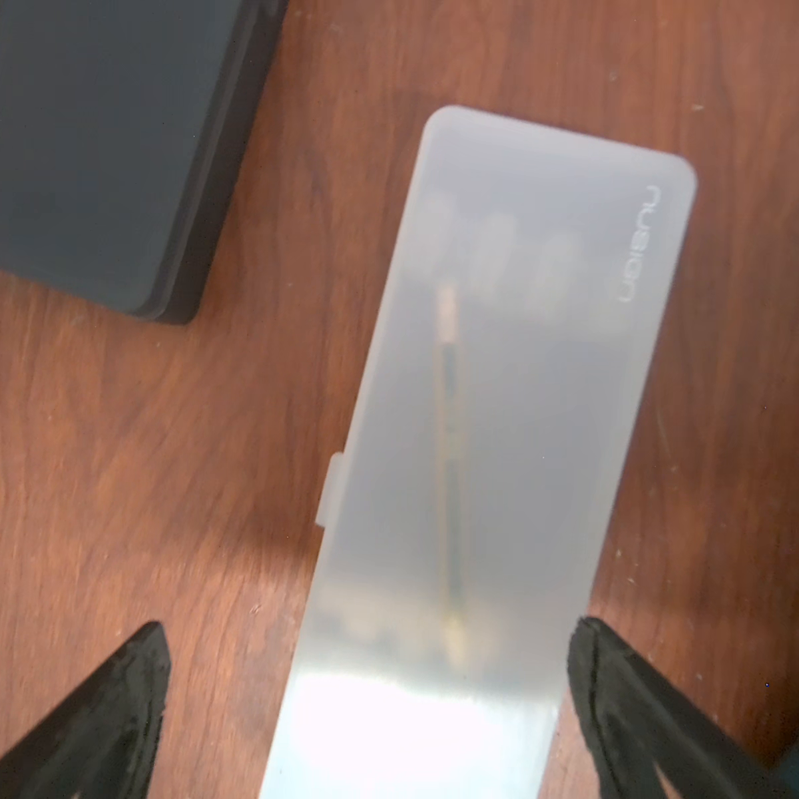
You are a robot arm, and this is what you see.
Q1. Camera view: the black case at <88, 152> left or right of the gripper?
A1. left

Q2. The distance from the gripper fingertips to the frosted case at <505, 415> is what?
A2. 6.1 cm

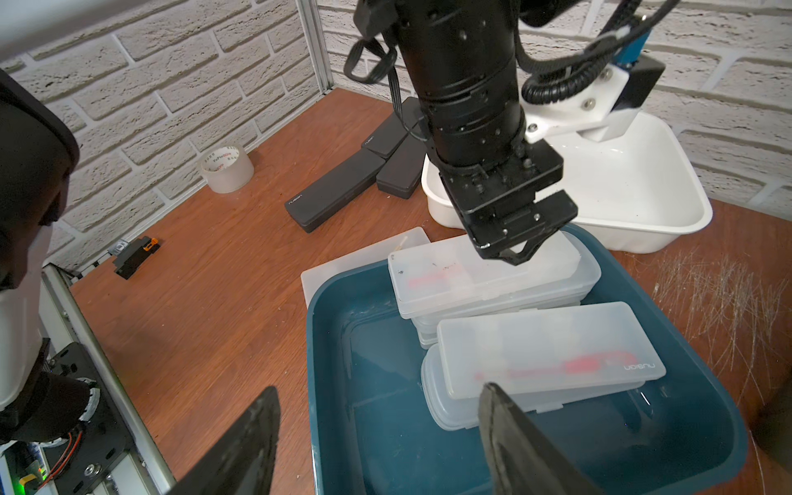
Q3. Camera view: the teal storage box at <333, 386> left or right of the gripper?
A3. left

